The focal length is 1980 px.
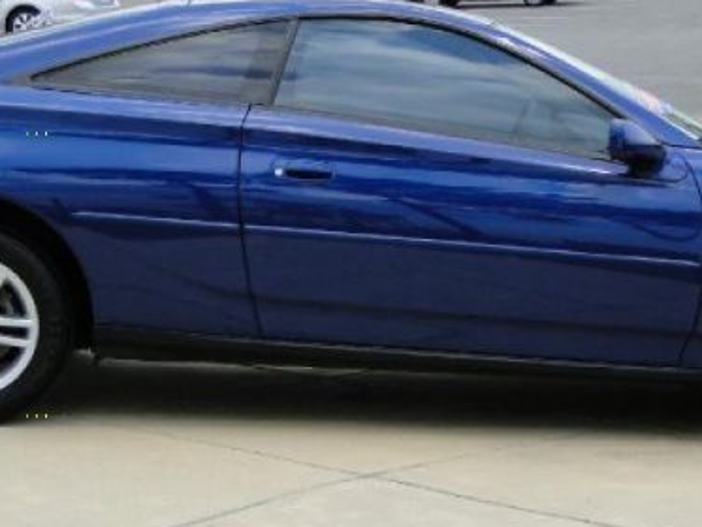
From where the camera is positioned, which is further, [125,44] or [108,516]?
[125,44]

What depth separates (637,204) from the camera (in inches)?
267

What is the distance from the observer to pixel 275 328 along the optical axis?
6924 mm

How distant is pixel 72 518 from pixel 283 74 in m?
1.96

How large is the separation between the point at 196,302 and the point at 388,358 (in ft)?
2.30

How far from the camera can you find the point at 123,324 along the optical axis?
6981 millimetres

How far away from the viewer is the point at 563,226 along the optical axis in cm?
678

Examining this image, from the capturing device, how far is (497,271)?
6807 mm

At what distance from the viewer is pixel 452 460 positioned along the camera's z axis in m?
6.65

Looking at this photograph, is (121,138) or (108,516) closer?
(108,516)

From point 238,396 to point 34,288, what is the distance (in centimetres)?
111

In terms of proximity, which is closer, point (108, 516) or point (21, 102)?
point (108, 516)

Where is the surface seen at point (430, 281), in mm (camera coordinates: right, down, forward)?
(274, 62, 6828)

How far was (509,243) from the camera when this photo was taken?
6.80m

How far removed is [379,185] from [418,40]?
0.63 meters

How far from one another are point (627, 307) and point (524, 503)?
3.26 ft

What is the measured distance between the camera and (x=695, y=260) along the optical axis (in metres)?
6.74

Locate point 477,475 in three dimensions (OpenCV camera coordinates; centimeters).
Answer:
(41, 69, 645)

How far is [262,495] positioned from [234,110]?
1.53 meters

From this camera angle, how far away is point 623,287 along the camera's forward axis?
266 inches

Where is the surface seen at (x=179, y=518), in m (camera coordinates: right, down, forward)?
(-0.51, 0.77, 5.92)
